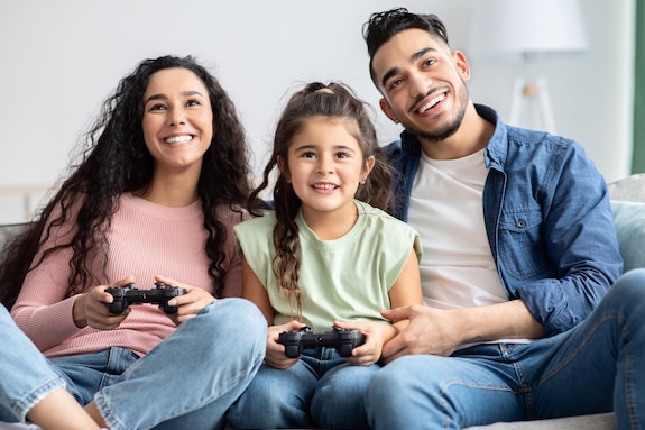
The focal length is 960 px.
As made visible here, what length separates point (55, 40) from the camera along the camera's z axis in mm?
4014

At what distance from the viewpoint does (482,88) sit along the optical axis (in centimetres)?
422

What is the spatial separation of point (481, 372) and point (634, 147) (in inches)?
99.9

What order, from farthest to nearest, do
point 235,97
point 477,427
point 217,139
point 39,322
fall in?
point 235,97 > point 217,139 > point 39,322 > point 477,427

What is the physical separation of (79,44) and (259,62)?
2.51 ft

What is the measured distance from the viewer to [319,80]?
4.07 m

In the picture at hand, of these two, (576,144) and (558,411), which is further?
(576,144)

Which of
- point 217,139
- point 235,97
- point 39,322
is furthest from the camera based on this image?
point 235,97

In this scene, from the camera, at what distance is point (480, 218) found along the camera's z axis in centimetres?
196

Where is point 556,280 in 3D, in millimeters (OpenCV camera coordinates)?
(445, 123, 1816)

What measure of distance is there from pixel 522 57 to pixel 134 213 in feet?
8.16

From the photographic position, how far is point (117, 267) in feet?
6.59

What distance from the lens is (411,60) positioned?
2027 millimetres

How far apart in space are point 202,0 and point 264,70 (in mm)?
393

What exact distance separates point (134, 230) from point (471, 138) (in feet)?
2.48

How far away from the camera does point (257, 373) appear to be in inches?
69.1

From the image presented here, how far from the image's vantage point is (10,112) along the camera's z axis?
402 centimetres

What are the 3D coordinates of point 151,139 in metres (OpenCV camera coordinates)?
(-0.38, -0.17, 2.10)

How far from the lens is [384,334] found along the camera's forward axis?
1758mm

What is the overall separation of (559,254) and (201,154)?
0.80 meters

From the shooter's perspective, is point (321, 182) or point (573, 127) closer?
point (321, 182)

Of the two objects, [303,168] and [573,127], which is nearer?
[303,168]

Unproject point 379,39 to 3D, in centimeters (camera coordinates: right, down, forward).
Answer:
(12, -38, 208)
